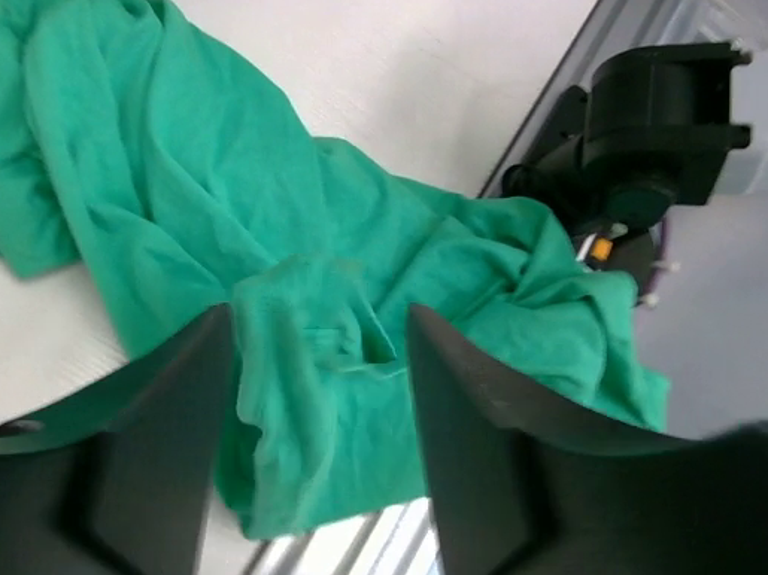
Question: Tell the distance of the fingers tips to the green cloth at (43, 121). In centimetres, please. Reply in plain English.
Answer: Approximately 21.6 cm.

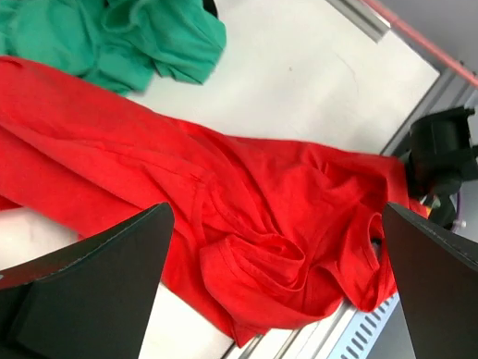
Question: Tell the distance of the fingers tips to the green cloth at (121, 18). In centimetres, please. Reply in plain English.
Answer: Approximately 36.9 cm.

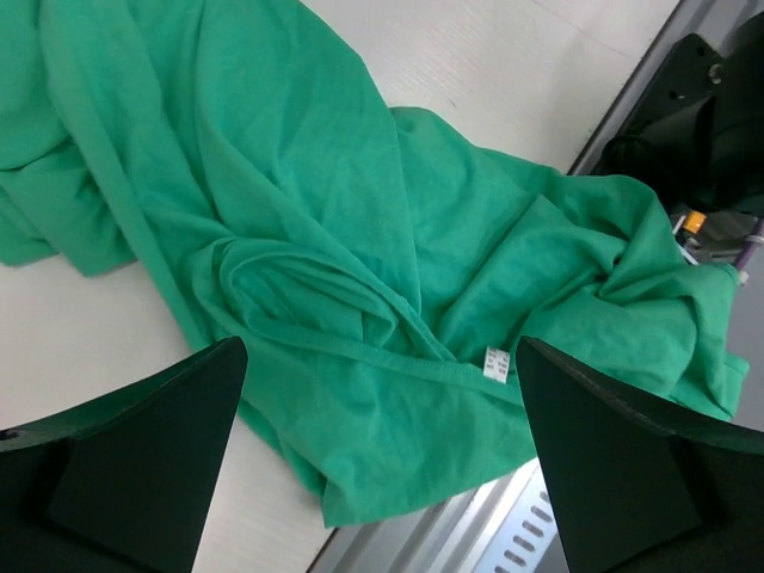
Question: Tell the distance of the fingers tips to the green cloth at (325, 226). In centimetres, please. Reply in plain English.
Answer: Approximately 11.5 cm.

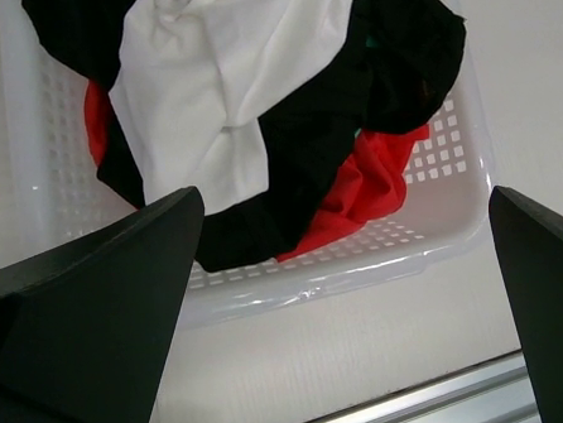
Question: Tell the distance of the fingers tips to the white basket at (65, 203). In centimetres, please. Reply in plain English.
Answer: Approximately 18.5 cm.

